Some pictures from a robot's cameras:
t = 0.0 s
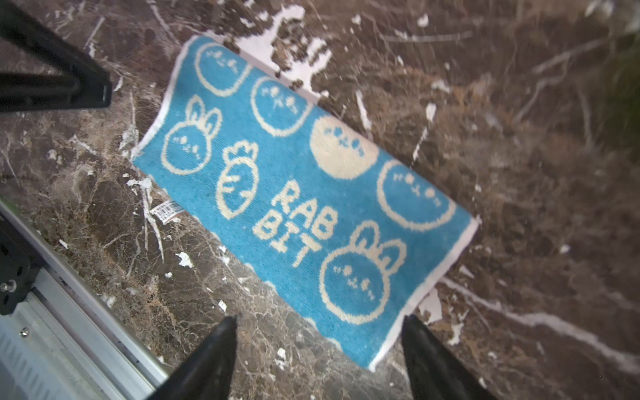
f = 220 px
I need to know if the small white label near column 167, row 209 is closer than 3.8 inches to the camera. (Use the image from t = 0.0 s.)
No.

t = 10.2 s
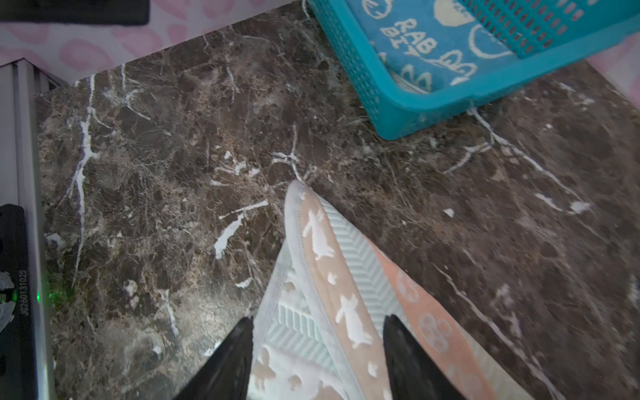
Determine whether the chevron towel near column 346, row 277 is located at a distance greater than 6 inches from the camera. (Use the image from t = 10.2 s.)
Yes.

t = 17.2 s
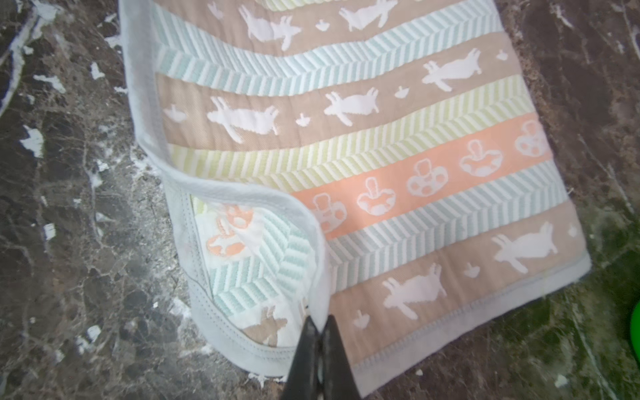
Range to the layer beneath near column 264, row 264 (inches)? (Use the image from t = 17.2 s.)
Close to 5.4 inches.

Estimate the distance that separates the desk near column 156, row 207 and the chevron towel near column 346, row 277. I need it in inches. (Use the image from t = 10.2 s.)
The distance is about 8.7 inches.

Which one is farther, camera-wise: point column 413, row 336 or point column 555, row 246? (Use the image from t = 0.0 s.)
I think point column 555, row 246.

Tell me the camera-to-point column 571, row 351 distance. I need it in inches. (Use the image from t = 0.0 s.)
Depth: 5.6 inches.

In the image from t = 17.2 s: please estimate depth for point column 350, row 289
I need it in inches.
I'd estimate 5.7 inches.

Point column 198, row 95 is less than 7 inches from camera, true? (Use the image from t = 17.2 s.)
Yes.

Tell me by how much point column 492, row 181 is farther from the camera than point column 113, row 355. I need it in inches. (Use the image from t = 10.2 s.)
Depth difference is 1.7 inches.

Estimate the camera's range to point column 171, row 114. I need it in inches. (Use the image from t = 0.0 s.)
That's 8.2 inches.

